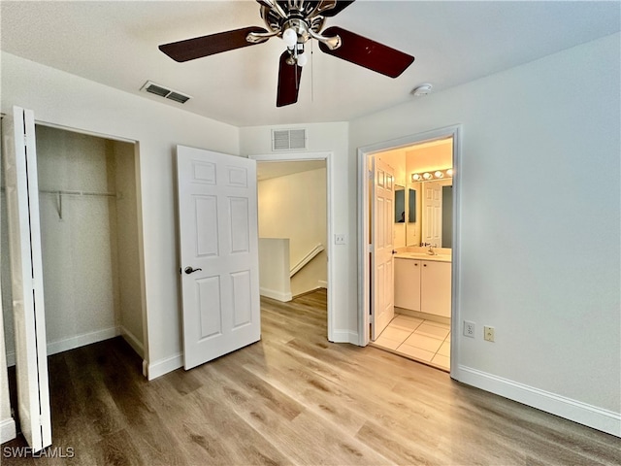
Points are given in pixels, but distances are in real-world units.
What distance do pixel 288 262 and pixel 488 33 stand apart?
11.3 feet

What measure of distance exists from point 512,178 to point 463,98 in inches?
28.4

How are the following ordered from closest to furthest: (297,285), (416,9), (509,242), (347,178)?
(416,9) → (509,242) → (347,178) → (297,285)

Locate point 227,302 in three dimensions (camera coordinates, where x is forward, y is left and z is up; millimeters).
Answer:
(2498, 828, -692)

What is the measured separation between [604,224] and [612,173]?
1.00 ft

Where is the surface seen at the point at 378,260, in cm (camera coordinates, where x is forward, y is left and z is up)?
(276, -75, -31)

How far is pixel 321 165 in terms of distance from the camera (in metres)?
4.39

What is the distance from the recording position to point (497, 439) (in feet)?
4.88

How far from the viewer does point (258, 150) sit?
8.87 feet

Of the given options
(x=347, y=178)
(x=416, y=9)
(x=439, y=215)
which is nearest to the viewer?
(x=416, y=9)

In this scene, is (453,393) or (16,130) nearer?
(16,130)

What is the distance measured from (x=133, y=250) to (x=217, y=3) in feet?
7.65

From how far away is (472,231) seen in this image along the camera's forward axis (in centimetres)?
197

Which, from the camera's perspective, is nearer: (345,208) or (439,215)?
(345,208)

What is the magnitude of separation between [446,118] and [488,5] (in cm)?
86

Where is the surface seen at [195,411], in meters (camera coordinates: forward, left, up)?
(1.75, 0.80, -1.25)

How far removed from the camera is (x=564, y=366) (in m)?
1.65

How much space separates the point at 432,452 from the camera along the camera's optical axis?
4.60 feet

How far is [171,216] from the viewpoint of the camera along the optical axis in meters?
2.27

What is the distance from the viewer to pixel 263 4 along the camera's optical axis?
936 millimetres

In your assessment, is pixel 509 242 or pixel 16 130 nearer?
pixel 16 130

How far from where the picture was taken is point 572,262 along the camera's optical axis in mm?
1603

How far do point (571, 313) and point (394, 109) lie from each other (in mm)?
1999
